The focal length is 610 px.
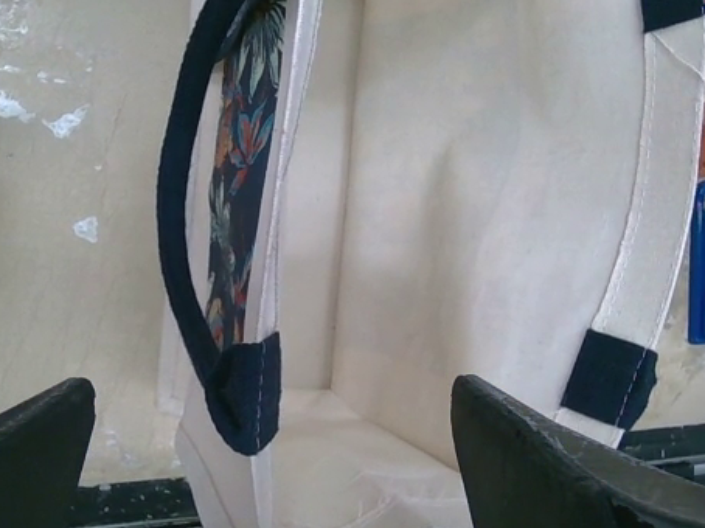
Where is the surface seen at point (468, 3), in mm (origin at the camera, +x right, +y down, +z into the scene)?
(68, -154, 369)

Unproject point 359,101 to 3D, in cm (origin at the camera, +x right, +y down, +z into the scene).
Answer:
(0.4, -11.9, 45.1)

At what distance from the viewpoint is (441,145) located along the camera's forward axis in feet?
1.306

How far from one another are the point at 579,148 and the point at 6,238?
0.345m

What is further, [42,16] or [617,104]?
[42,16]

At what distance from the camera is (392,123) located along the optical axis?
1.397 ft

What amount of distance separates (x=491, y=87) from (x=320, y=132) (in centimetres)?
13.7

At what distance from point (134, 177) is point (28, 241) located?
0.264 ft

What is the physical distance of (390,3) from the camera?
16.73 inches

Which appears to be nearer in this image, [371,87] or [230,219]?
[230,219]

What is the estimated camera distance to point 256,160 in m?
0.290

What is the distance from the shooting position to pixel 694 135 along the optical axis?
26.6 centimetres

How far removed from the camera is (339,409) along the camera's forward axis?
42.6 centimetres

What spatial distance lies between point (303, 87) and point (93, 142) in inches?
9.51

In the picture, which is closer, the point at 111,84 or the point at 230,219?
the point at 230,219

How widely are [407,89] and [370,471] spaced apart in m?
0.258

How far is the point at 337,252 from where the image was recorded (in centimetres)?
46.0

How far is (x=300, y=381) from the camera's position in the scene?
453mm

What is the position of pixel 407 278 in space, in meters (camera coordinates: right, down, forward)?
(0.036, 0.010, 0.403)

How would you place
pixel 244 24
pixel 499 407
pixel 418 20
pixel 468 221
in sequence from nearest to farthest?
1. pixel 499 407
2. pixel 244 24
3. pixel 468 221
4. pixel 418 20

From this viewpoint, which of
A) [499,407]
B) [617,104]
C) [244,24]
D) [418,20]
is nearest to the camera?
[499,407]

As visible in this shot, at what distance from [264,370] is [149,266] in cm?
25.0

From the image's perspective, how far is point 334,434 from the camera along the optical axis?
1.146 feet
